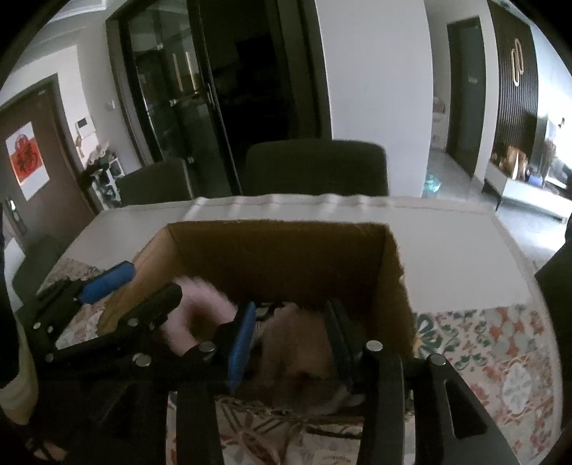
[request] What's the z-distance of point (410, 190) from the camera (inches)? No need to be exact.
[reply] 49 in.
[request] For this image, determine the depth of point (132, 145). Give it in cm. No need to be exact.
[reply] 138 cm.
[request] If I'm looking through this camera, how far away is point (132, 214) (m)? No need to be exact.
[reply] 0.62 m.
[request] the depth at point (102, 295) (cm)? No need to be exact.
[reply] 12 cm.
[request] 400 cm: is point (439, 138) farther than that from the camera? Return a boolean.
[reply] False
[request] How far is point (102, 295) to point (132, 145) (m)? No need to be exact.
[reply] 1.95 m.
